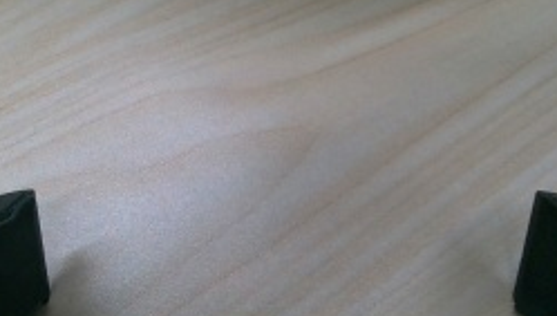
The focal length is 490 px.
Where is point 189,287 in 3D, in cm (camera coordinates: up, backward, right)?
(-2.6, -9.5, -1.8)

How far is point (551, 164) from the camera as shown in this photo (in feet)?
0.374

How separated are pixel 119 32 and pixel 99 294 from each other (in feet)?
0.223

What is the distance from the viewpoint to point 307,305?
0.095 m

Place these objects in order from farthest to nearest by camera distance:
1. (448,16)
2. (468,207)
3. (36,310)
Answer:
(448,16)
(468,207)
(36,310)

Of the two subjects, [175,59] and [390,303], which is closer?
[390,303]

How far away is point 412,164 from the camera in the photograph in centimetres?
11.2

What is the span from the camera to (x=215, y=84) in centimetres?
11.9

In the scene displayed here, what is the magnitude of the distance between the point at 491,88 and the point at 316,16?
0.154 ft

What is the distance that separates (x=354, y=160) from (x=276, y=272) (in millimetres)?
32

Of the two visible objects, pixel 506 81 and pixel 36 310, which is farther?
pixel 506 81

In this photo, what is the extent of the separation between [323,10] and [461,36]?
1.43 inches

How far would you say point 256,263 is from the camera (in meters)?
0.098

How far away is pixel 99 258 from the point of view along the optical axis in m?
0.096

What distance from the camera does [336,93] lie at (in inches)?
4.71

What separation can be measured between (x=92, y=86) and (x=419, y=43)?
0.272 ft

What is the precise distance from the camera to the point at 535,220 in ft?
0.275

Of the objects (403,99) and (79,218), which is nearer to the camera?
(79,218)

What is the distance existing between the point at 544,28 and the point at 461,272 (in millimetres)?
74

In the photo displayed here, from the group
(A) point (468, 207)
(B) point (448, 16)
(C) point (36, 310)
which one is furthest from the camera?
(B) point (448, 16)

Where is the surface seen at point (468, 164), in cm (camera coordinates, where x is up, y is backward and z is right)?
(-0.2, -11.3, 4.2)

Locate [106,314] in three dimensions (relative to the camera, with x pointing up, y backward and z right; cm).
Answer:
(-3.1, -9.1, -3.4)

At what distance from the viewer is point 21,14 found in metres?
0.126
